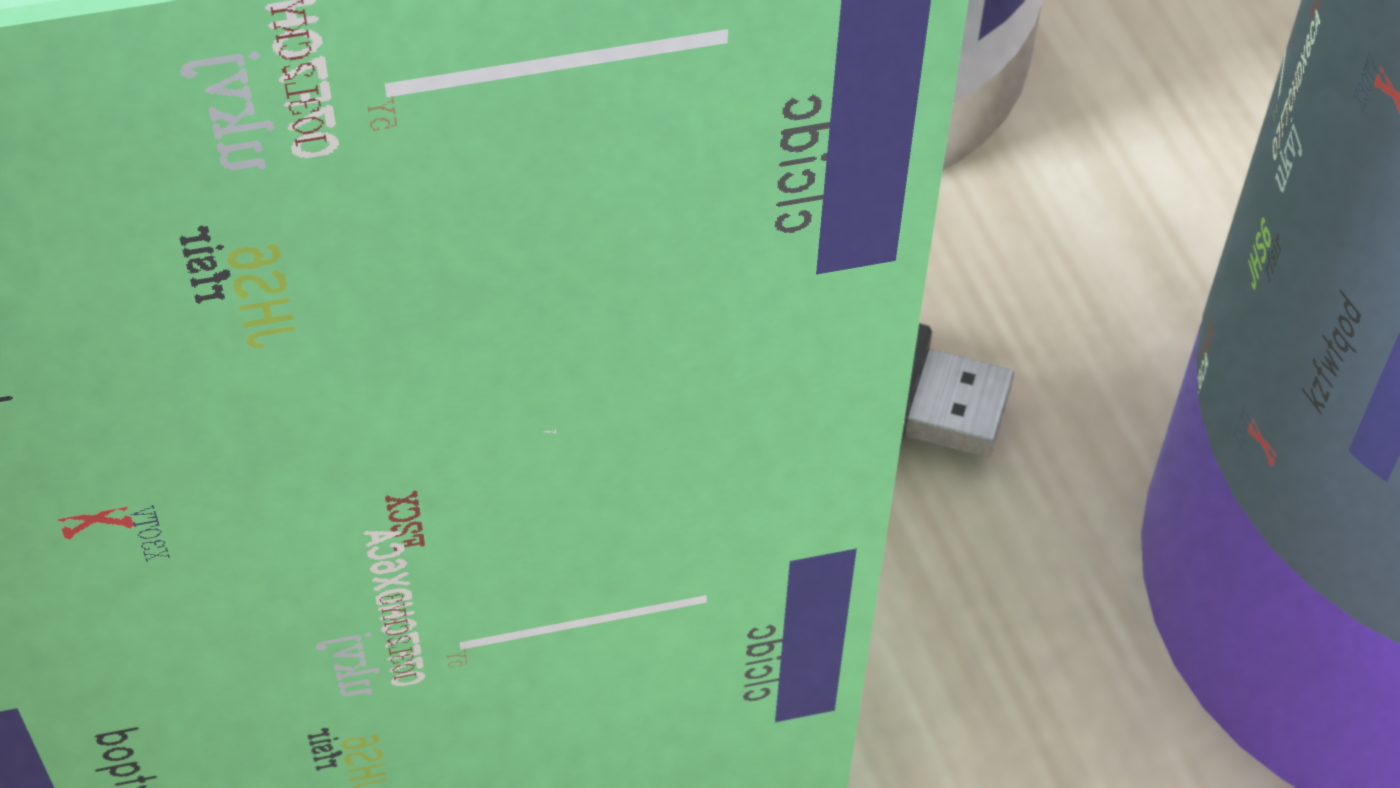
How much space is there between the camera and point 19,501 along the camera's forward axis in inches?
8.05

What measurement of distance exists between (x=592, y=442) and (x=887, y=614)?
0.107 m

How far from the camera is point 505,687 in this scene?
0.250m

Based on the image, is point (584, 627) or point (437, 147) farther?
point (584, 627)

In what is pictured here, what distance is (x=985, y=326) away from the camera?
0.341 m

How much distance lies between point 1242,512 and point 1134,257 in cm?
7.7

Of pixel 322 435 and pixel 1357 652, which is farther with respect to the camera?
pixel 1357 652

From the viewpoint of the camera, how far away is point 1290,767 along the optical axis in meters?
0.300

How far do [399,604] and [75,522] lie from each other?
3.5 centimetres

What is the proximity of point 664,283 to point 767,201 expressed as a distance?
0.039ft

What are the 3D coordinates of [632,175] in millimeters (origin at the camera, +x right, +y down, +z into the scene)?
(-5, -17, 188)

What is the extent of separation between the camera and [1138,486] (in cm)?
32.7

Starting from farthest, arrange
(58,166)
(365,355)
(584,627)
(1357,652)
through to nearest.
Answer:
(1357,652)
(584,627)
(365,355)
(58,166)

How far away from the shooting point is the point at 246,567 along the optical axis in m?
0.221

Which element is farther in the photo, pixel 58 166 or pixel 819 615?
pixel 819 615

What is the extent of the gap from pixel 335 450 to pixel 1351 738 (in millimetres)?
138

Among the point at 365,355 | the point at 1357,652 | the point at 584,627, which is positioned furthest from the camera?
the point at 1357,652

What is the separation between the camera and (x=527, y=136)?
0.181 metres

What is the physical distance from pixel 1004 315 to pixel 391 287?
0.164m

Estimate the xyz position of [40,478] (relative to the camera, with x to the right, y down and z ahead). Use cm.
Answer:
(-5.4, 0.7, 20.2)

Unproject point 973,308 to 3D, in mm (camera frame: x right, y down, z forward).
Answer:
(38, -12, 343)

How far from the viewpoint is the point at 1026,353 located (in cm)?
33.9

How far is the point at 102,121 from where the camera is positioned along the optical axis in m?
0.170
